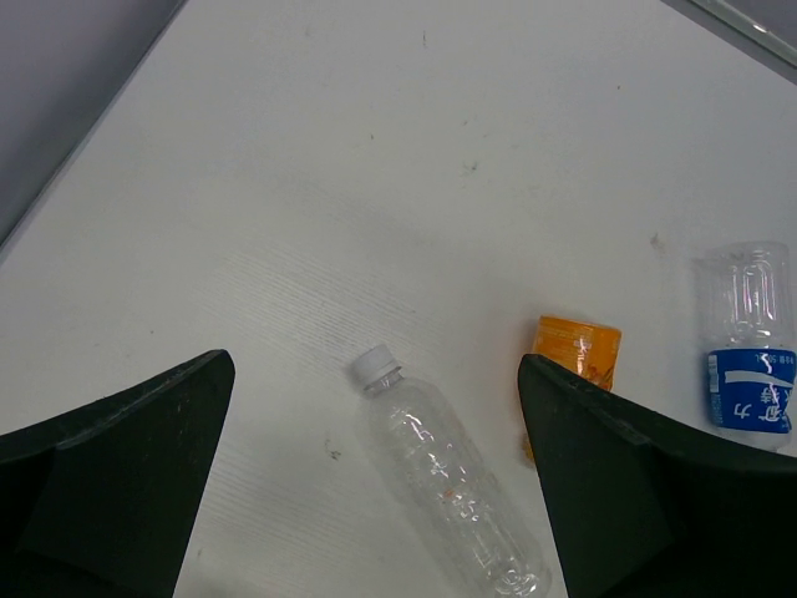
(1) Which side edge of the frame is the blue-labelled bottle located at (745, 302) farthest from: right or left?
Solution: Left
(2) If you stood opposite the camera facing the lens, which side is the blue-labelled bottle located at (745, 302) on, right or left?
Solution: Left
